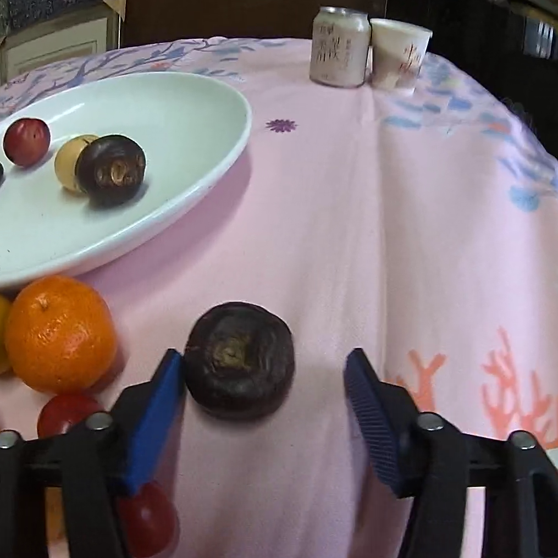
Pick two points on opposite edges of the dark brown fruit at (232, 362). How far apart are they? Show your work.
Actual size ~ 3.8 cm
Edge pixels: (184, 364), (295, 360)
Size in pixels = sqrt((295 - 184)**2 + (364 - 360)**2) = 111 px
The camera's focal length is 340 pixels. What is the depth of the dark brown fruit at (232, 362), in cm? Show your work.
Depth = focal length * actual size / size in pixels = 340 * 3.8 / 111 = 11.6 cm
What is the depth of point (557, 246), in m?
0.17
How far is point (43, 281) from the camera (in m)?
0.11
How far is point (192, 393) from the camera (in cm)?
11.0
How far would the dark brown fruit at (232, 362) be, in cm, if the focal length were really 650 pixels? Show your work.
Depth = focal length * actual size / size in pixels = 650 * 3.8 / 111 = 22.3 cm
